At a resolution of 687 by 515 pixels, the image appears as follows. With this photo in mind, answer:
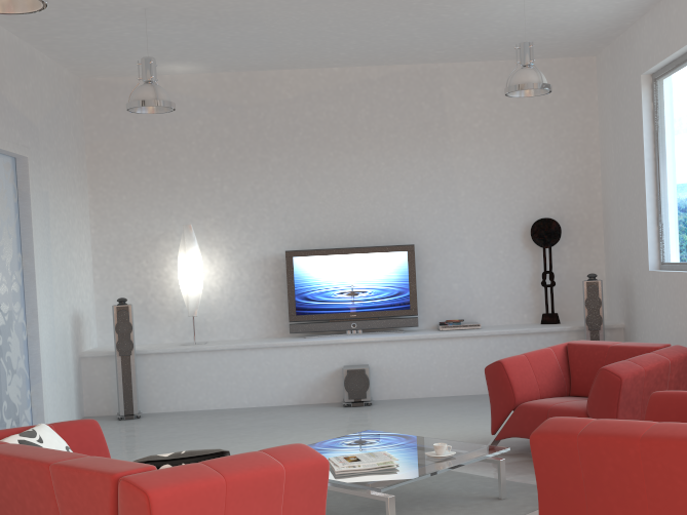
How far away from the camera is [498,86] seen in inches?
385

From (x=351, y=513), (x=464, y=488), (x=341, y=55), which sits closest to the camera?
(x=351, y=513)

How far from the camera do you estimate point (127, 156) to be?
9854mm

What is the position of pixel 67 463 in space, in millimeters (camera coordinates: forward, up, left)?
(3428, -768, 1026)

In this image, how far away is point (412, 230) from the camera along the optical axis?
9.80 metres

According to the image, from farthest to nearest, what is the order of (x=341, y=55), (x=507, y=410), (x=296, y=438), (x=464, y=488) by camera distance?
(x=341, y=55) > (x=296, y=438) > (x=507, y=410) > (x=464, y=488)

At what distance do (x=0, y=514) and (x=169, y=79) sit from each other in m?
6.76

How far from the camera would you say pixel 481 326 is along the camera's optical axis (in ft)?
30.9

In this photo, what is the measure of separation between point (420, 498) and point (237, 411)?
13.0ft

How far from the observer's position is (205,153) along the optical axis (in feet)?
32.3

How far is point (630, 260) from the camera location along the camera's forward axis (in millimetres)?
8849

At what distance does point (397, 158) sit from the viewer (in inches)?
386

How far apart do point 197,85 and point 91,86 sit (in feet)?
3.64

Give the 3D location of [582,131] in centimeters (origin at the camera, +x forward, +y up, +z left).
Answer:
(977, 136, -259)

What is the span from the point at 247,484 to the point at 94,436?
5.29ft

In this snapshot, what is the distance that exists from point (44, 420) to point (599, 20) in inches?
240

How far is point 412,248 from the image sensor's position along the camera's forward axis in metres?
9.56

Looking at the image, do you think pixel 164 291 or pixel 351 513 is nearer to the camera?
pixel 351 513

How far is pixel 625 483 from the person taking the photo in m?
3.64

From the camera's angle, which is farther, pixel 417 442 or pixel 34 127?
pixel 34 127

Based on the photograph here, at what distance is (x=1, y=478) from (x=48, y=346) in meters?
4.81

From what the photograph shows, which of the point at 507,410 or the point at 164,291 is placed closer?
the point at 507,410

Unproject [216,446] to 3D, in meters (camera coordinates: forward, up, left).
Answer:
(7.31, -1.52, 1.02)
